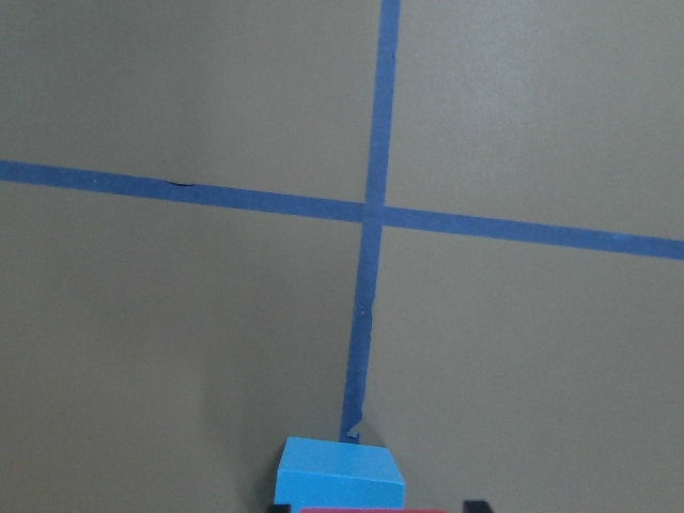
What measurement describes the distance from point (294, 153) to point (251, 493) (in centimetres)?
16.4

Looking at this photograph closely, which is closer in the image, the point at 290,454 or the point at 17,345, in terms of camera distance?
the point at 290,454

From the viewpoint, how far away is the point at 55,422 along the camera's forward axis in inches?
9.06

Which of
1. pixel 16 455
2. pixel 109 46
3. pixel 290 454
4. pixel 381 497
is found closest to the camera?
pixel 381 497

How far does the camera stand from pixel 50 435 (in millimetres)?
229

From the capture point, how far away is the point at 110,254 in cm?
23.9

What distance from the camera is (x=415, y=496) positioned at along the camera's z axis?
0.235 m

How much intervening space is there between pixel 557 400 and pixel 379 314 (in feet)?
0.316

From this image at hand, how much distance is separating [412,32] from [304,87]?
63 mm

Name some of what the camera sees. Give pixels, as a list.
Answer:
- blue block (340, 470)

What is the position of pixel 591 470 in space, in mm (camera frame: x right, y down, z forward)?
(121, 103, 240)

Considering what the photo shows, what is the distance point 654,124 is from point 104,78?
0.283 metres

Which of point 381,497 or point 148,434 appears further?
point 148,434

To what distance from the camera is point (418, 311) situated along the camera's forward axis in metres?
0.243

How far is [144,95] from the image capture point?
247mm

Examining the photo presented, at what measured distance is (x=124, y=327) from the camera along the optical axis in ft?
0.774

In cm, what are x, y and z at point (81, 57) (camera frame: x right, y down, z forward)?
(-13.0, -10.1, 24.7)

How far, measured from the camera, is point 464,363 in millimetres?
242
